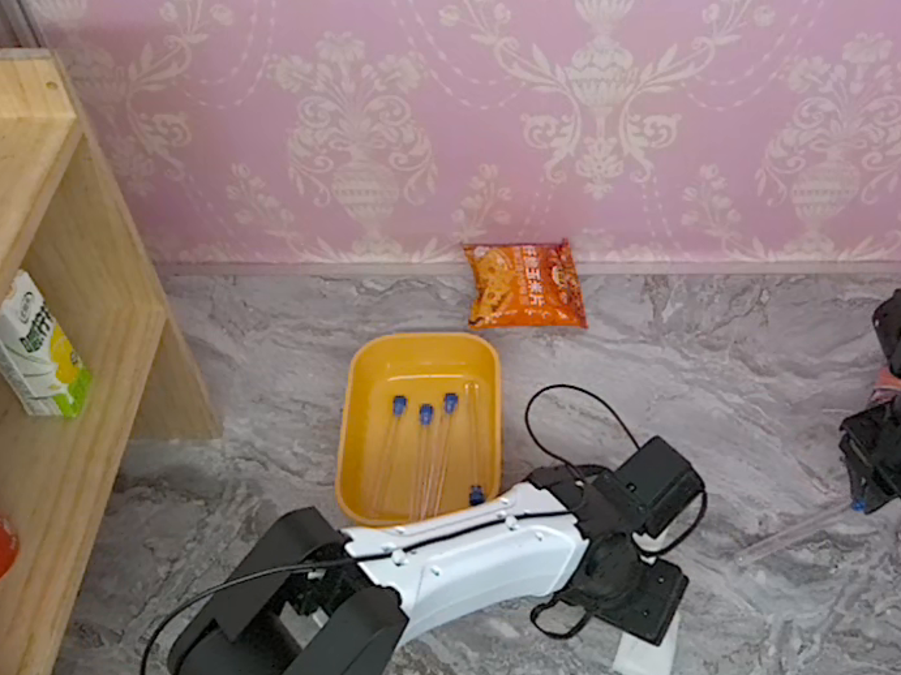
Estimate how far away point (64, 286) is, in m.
0.880
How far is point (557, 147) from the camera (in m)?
1.119
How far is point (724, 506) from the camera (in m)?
1.013
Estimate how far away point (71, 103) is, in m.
0.731
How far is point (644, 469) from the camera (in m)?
0.740
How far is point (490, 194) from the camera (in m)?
1.176
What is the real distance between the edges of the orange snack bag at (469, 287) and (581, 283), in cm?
13.9
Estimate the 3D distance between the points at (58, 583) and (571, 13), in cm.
70.6
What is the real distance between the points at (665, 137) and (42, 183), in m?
0.666
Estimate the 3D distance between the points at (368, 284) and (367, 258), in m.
0.056
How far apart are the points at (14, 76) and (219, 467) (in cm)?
46.9
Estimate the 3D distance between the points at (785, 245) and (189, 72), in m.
0.741
